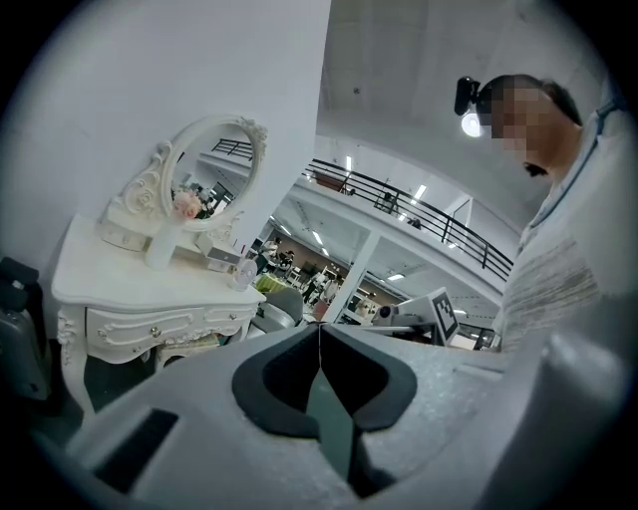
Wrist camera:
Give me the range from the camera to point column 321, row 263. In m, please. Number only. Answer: 5.22
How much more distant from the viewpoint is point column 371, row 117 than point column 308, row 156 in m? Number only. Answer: 1.85
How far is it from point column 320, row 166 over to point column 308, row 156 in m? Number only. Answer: 2.99
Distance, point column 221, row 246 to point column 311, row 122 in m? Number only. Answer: 1.23
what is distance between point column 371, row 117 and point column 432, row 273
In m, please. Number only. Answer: 4.40
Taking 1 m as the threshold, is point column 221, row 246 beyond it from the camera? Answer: No
